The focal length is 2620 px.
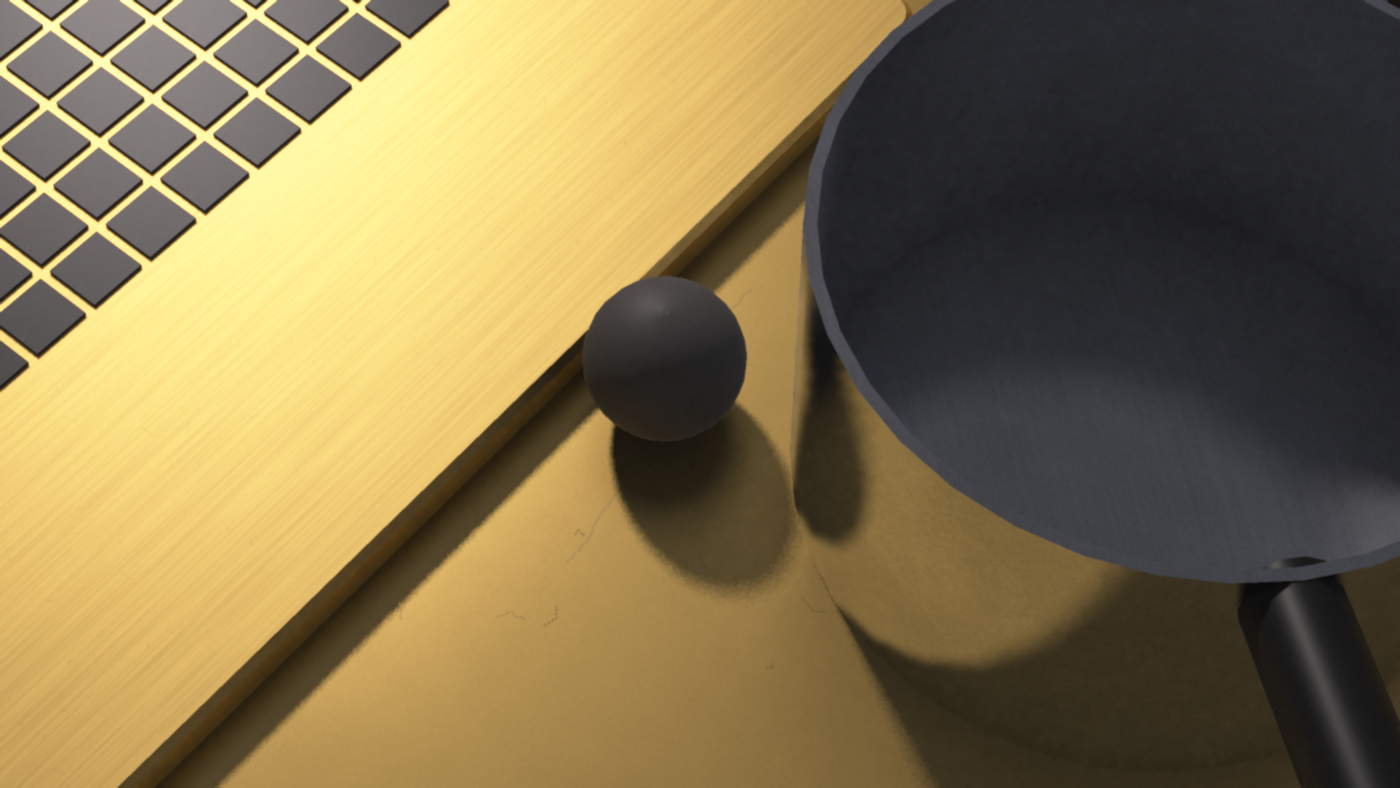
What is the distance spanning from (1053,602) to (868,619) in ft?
0.24

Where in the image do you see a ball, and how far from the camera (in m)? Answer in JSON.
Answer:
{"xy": [664, 358], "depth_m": 0.613}

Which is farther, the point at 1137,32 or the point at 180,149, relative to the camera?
the point at 180,149

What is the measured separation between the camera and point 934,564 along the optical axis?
55.8 centimetres

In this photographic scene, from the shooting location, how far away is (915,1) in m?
0.72

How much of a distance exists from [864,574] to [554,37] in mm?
187

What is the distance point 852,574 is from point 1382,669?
4.77 inches

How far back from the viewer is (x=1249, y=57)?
0.63 metres

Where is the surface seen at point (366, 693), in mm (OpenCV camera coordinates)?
(-77, 69, 604)

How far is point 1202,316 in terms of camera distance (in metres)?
0.66

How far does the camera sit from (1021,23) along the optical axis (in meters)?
0.62

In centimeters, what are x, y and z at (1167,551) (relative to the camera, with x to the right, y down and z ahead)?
(11.2, 3.8, 62.6)

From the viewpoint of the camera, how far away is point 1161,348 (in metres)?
0.66

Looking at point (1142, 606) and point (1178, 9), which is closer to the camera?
point (1142, 606)

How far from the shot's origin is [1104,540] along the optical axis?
62.7 centimetres

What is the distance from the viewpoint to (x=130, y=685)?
59.1 cm

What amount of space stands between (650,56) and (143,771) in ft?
0.77
